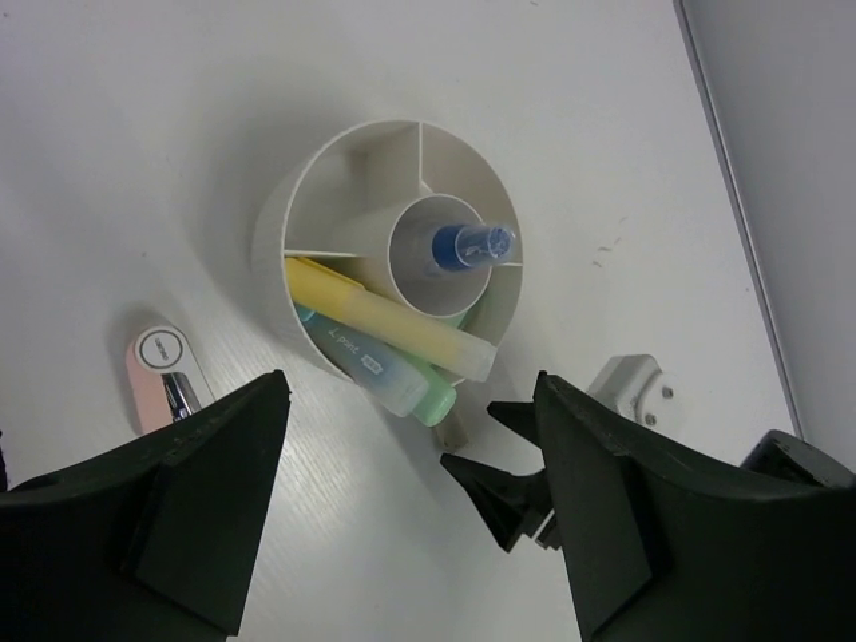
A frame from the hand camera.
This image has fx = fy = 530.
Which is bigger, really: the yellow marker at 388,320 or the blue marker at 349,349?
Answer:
yellow marker
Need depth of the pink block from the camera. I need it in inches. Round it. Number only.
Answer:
11
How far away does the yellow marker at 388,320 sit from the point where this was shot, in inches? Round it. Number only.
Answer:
10
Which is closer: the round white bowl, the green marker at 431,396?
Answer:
green marker
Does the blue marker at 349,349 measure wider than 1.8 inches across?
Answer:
no
